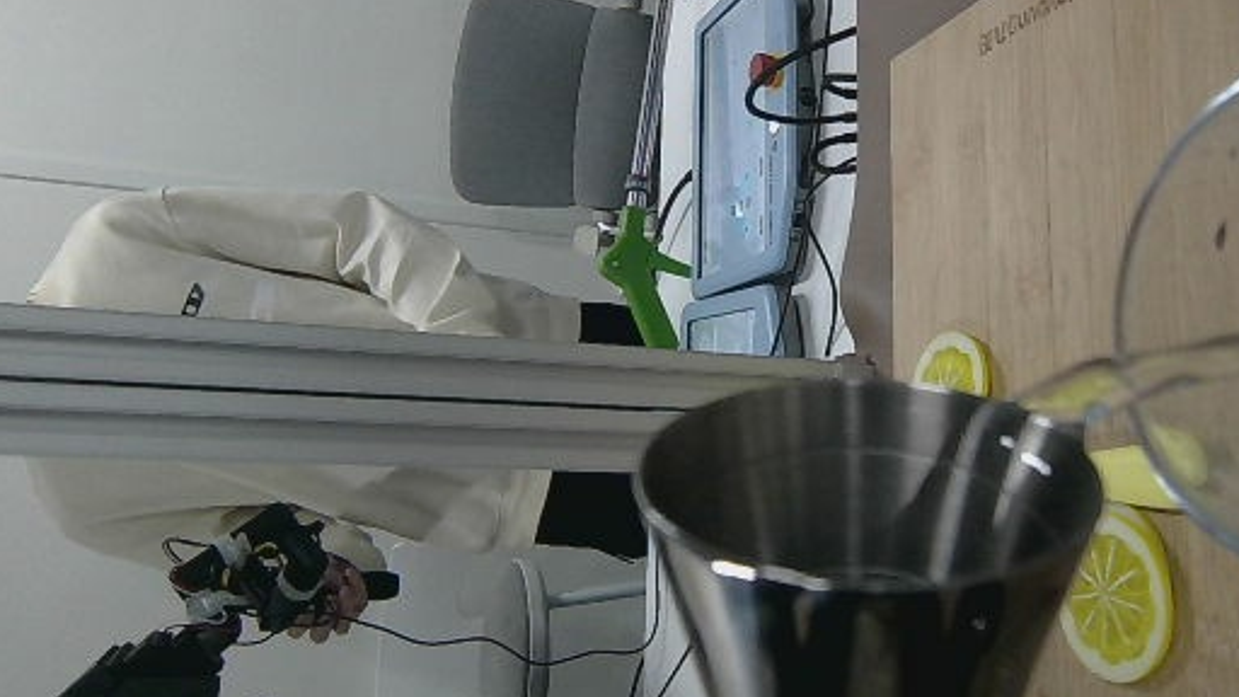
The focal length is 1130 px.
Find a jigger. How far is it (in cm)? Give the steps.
Position in the image: (836, 666)
Opposite edges: (678, 601), (1061, 601)
Size in pixels = 1061 - 678 = 383 px
Real size: about 6.5 cm
Depth = focal length * real size / size in pixels = 1130 * 6.5 / 383 = 19.2 cm
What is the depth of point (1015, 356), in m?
0.479
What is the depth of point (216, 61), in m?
2.295
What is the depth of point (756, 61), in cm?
97.1
